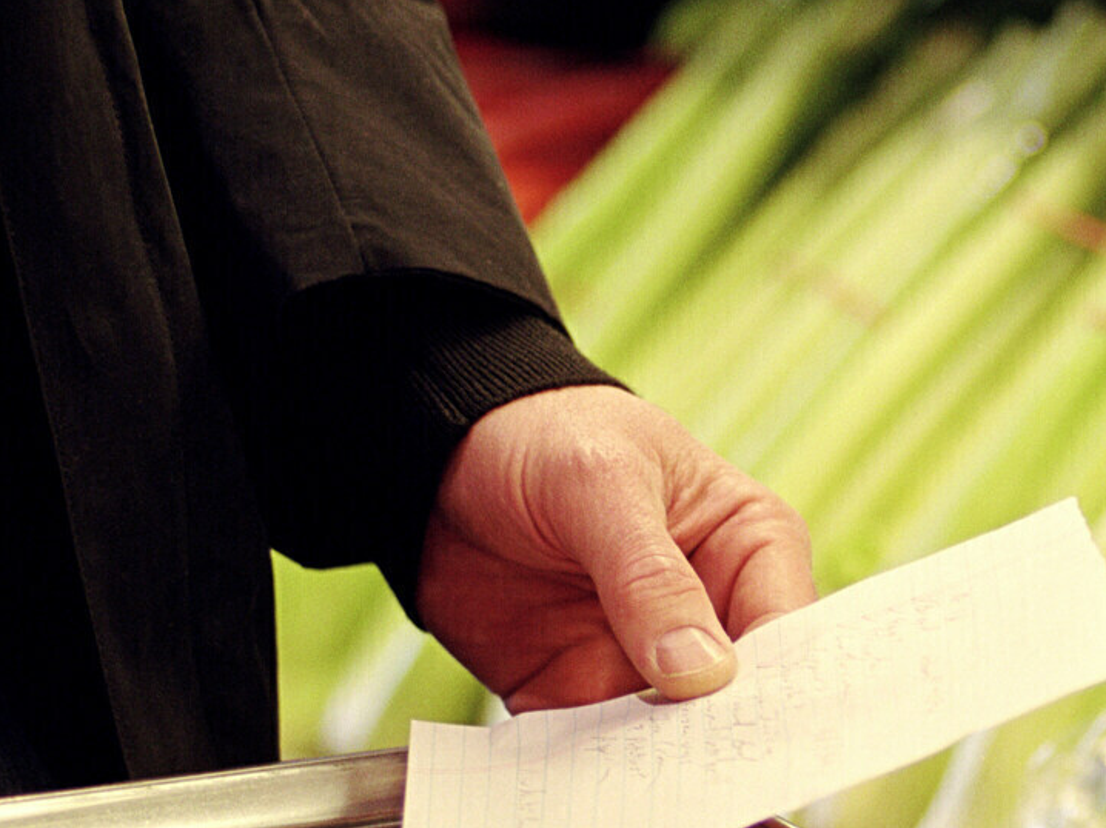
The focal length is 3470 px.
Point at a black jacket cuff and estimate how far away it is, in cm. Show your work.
Position in the image: (395, 408)
Endpoints: (278, 545), (496, 291)
Apparent size = sqrt((496 - 278)^2 + (545 - 291)^2) = 335 px
True size ≈ 10.3 cm
Distance from the camera = focal length * true size / apparent size = 3470 * 10.3 / 335 = 106.7 cm
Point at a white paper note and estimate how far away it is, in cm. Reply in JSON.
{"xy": [758, 725], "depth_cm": 87.6}
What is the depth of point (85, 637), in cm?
105.4
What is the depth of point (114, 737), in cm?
105.5
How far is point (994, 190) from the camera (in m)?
1.91
